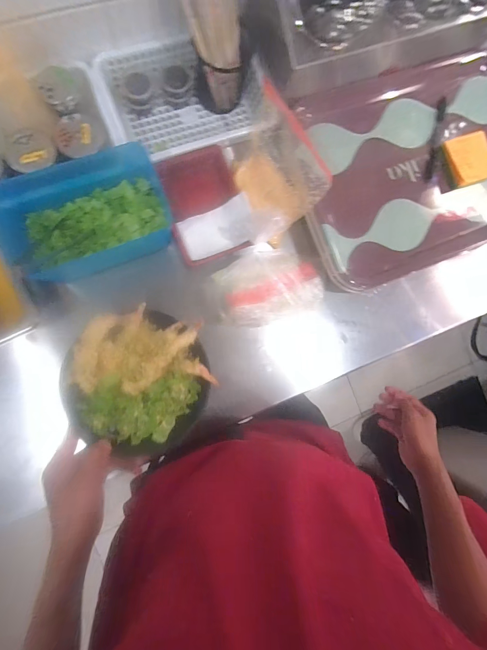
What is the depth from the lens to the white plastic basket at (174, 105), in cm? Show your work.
Edges: (109, 107), (263, 72)
Real size parallel to the image plane ~ 25.3 cm
Size in the image = sqrt((263 - 109)**2 + (107 - 72)**2) = 158 px
Focal length ~ 320 px
Distance from the camera = focal length * real size / size in the image = 320 * 25.3 / 158 = 51.2 cm
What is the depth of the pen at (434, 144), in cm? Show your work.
Edges: (444, 96), (427, 182)
Real size parallel to the image plane ~ 14.6 cm
Size in the image = sqrt((444 - 427)**2 + (182 - 96)**2) = 88 px
Distance from the camera = focal length * real size / size in the image = 320 * 14.6 / 88 = 53.1 cm
